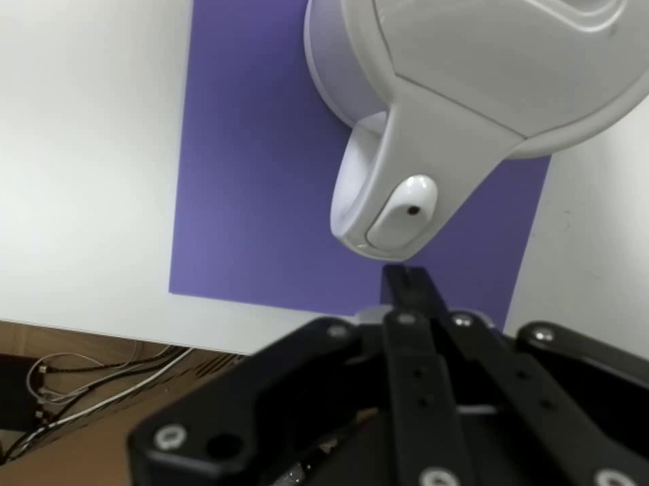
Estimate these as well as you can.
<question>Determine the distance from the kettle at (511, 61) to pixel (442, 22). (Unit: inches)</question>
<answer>1.0 in</answer>
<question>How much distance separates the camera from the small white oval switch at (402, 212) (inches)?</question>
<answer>7.1 in</answer>
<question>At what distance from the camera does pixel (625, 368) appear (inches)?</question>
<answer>4.3 in</answer>
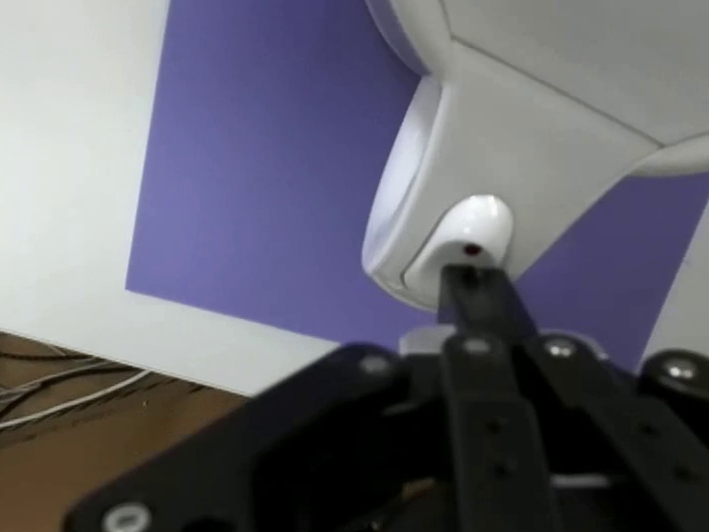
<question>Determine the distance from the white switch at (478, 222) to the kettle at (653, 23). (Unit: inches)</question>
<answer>2.2 in</answer>
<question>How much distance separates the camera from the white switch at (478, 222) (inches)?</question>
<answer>6.8 in</answer>
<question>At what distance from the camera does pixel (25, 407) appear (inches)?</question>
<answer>48.3 in</answer>
